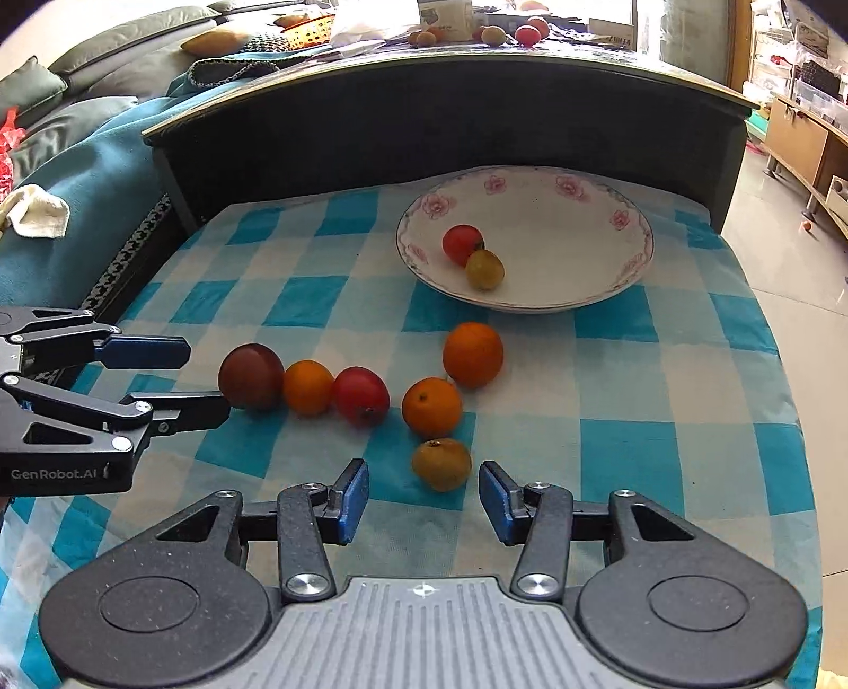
Input: If the image were flipped vertically, which would be further left, the dark red plum or the red tomato at <462, 243>?
Output: The dark red plum
Input: After a horizontal flip of the picture, would the dark red plum sit further to the right or left than the red tomato at <462, 243>?
Output: Right
Input: If a horizontal line sweeps down the photo from its top edge, which would it touch first, the small yellow-brown fruit at <484, 269> or the dark red plum?
Output: The small yellow-brown fruit
Input: Want the floral white plate at <626, 212> farther from the image centre? Push it from which side, left or right?
Output: Left
